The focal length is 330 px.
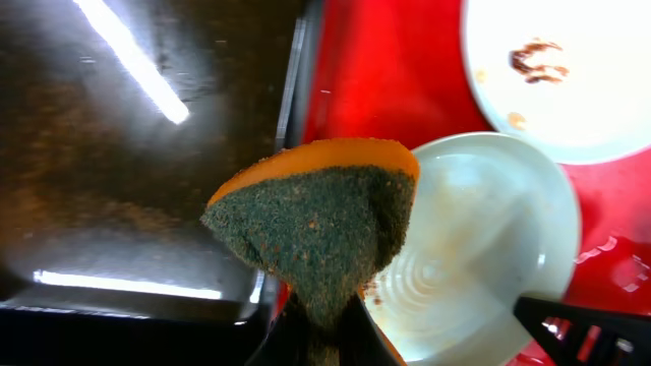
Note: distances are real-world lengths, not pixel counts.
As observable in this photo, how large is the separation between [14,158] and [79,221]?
0.157 ft

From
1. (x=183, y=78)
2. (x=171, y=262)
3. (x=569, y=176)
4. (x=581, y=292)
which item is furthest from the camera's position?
(x=581, y=292)

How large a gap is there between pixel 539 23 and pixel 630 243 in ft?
0.603

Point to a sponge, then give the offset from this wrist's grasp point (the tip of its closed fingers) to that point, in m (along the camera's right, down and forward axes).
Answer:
(326, 229), offset (0.001, -0.023, -0.016)

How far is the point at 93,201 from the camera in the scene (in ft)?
0.639

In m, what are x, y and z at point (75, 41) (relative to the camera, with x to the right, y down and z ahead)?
(-0.135, -0.076, 0.174)

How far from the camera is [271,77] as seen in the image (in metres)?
0.191

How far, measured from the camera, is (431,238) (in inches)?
8.79

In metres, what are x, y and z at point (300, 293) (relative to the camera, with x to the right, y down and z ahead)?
(-0.006, 0.026, 0.078)

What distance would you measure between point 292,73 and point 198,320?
0.172 metres

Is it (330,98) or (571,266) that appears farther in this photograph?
(571,266)

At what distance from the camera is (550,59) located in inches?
8.10

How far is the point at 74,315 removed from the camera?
0.206 m

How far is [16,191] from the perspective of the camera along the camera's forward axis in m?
0.189

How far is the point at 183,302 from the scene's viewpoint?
8.50 inches

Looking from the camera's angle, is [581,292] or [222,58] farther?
[581,292]

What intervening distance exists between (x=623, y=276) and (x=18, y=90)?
427 mm

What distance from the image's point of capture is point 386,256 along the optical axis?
0.084m
